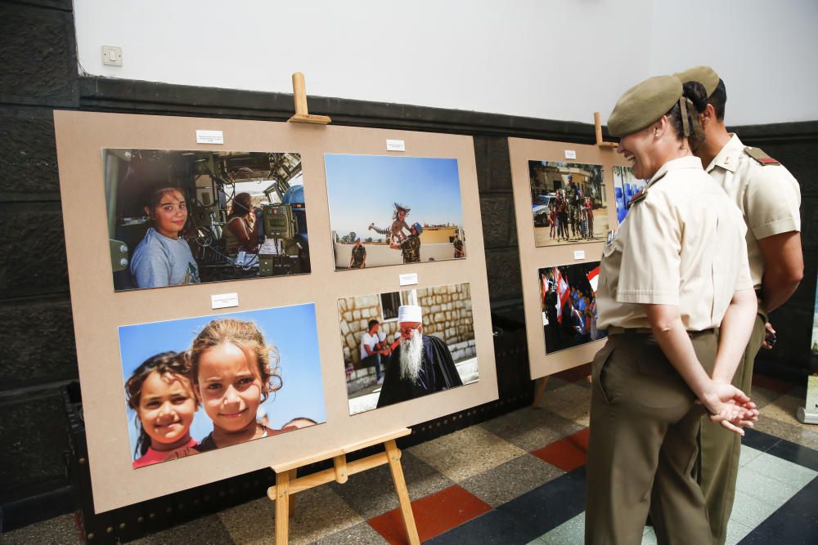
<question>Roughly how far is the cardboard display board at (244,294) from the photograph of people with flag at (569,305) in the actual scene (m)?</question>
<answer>1.44 m.</answer>
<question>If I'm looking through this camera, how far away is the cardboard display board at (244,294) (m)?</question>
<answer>1.87 m.</answer>
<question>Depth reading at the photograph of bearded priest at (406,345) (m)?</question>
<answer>2.15 m.</answer>
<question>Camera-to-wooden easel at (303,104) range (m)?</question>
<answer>1.97 m.</answer>
